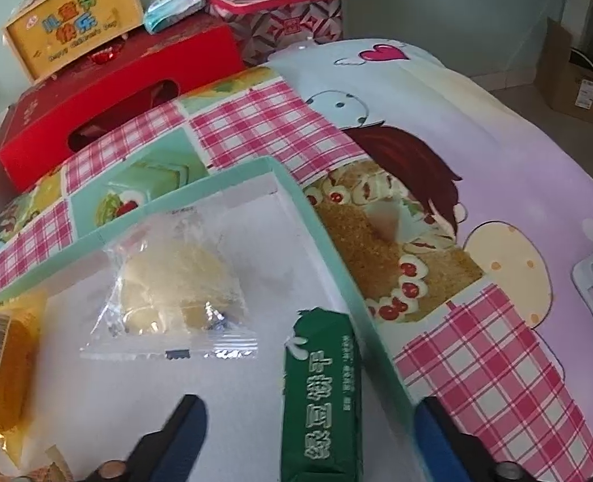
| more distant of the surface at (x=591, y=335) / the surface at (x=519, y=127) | surface at (x=519, y=127) |
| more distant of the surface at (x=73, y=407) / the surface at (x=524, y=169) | surface at (x=524, y=169) |
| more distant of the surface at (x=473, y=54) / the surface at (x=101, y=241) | surface at (x=473, y=54) |
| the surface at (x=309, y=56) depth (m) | 0.347 |
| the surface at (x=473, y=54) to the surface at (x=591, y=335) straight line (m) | 1.088 |
